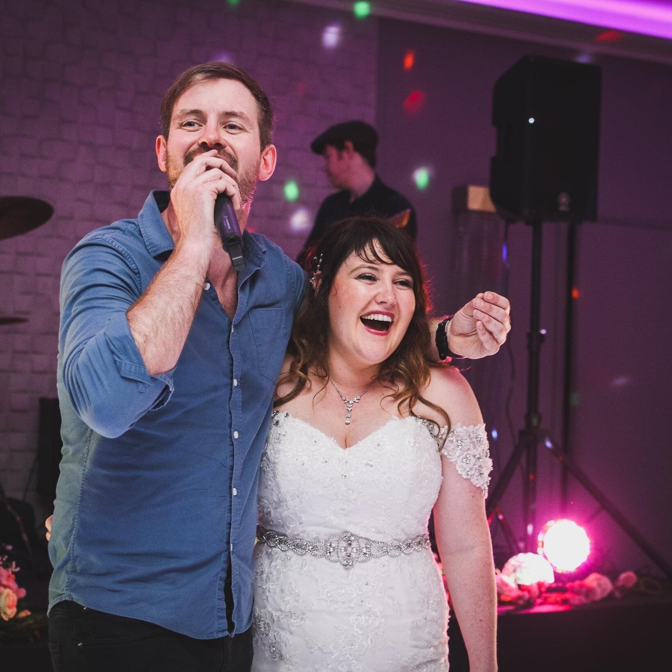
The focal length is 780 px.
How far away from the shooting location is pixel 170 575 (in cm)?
136

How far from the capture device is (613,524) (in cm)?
487

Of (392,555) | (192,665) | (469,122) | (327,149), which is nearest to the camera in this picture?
(192,665)

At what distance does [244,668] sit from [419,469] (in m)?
0.54

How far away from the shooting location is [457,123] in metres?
4.79

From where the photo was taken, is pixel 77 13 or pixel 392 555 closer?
pixel 392 555

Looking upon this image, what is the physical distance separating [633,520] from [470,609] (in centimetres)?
362

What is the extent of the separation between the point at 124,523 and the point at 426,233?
3.61m

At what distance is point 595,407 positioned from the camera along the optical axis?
4.92 m

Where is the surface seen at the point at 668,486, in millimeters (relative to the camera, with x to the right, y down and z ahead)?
(2146, 974, 5023)

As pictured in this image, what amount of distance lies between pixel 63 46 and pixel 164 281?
367 centimetres

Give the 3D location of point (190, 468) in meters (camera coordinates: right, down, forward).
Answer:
(-0.26, 0.24, 1.39)

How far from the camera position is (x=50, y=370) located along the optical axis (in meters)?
4.28

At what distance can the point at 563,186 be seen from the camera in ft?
11.3

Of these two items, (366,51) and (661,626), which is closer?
(661,626)

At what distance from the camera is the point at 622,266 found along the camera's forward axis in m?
5.02

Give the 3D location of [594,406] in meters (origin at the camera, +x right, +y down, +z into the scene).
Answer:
(1.63, 0.45, 4.92)

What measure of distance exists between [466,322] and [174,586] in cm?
84

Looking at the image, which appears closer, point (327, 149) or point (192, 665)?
point (192, 665)

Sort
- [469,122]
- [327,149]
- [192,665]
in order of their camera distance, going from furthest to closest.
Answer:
[469,122] > [327,149] > [192,665]

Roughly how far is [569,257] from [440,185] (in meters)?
0.95

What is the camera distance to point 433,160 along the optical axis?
4.74 metres

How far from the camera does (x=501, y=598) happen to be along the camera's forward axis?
9.71 feet
